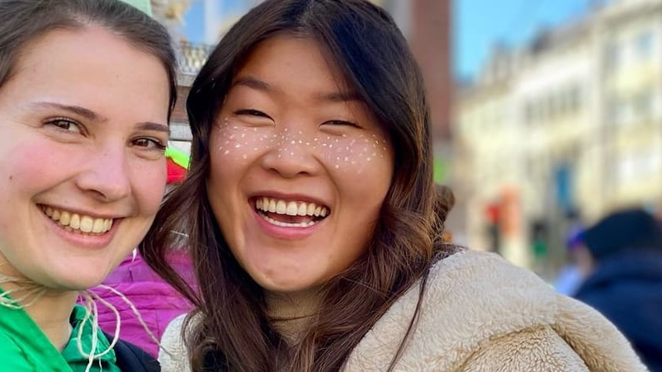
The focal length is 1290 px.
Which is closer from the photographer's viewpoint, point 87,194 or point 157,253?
point 87,194

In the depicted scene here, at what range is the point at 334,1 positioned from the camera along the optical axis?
2.01 m

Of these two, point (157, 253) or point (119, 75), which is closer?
point (119, 75)

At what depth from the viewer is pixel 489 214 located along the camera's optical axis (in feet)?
63.2

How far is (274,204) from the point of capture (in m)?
2.00

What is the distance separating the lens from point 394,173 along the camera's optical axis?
203 centimetres

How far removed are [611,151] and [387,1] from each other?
162 feet

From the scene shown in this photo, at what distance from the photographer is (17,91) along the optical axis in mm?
1796

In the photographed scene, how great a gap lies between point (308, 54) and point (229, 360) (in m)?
0.49

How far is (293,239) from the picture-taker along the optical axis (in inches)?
78.7

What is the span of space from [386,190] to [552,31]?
233ft

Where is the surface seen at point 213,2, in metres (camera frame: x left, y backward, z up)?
(0.30, -3.33, 0.48)

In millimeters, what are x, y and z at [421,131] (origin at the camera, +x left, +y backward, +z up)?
(-142, -2019, 85)

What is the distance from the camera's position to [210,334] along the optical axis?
2.08 m

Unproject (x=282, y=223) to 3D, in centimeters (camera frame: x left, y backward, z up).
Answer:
(7, -201, -6)

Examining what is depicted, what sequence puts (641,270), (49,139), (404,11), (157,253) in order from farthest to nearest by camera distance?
(404,11), (641,270), (157,253), (49,139)

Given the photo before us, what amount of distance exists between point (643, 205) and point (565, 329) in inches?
151

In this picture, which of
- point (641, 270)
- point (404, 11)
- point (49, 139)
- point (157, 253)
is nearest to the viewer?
point (49, 139)

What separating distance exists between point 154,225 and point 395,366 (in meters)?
0.54

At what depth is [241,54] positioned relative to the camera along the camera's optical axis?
6.66ft

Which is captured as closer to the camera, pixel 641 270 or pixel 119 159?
pixel 119 159

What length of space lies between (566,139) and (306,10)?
214ft

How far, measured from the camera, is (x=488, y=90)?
7903 centimetres
